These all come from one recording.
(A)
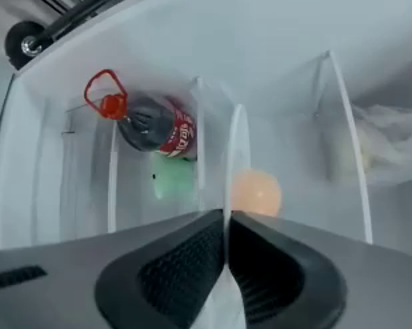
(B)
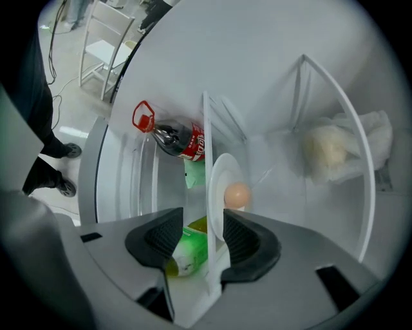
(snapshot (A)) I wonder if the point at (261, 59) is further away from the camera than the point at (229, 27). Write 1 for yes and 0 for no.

1

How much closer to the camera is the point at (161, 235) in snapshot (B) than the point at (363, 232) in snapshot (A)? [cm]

14.4 centimeters

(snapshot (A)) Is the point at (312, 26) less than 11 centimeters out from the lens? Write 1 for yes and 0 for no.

0

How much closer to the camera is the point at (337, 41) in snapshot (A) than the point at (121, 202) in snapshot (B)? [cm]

5.4 centimeters

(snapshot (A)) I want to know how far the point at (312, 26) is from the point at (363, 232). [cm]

26.0 centimeters

